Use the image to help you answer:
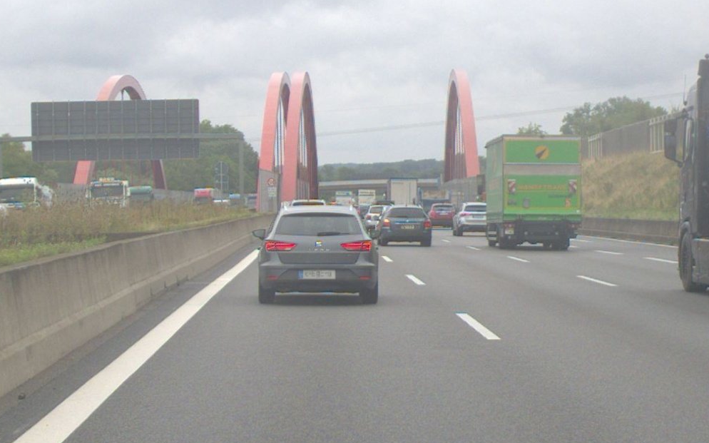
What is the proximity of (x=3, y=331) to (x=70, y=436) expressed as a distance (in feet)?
10.1

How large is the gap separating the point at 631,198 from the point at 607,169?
1.22 meters

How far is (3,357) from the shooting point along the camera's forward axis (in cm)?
1810

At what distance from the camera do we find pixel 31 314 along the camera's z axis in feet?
65.9

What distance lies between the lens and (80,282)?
24249 mm

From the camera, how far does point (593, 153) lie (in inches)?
3096

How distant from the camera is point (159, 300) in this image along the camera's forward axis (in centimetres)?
3281

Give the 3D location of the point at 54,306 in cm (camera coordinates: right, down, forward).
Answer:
(-268, 75, 2180)

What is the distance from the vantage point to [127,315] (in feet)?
92.0

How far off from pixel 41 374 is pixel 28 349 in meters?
0.27

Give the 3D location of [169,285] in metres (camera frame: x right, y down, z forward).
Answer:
(-2.68, 0.92, 35.41)

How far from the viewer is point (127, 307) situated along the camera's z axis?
2806 centimetres

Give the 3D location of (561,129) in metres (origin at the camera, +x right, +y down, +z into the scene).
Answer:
(6.68, -2.93, 78.67)

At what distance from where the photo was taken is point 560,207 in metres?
78.5

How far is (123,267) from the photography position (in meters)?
29.2
